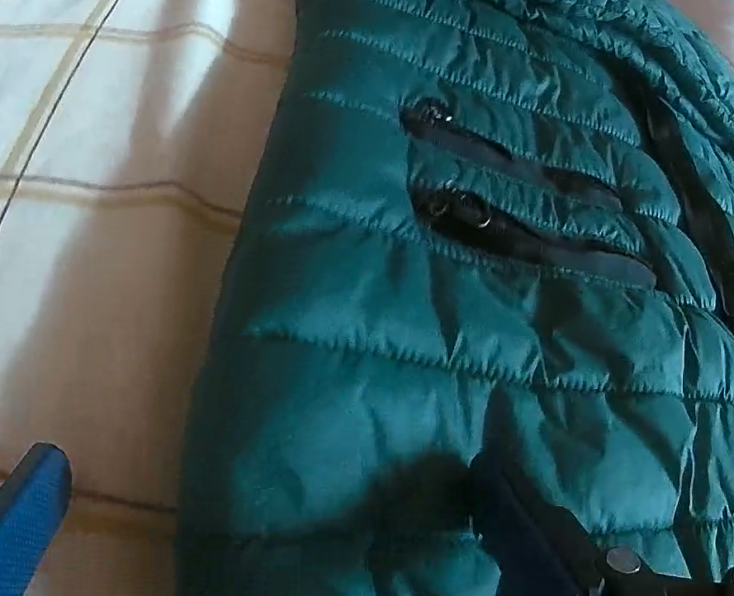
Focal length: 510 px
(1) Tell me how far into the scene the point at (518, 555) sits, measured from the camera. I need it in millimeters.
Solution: approx. 85 millimeters
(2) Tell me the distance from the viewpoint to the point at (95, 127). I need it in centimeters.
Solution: approx. 16.0 centimeters
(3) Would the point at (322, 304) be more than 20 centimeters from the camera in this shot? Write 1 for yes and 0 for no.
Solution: 0
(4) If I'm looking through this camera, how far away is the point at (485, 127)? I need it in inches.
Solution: approx. 7.7 inches
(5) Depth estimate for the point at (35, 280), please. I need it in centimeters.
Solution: approx. 12.6 centimeters
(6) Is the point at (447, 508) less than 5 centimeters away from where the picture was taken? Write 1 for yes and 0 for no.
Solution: 0
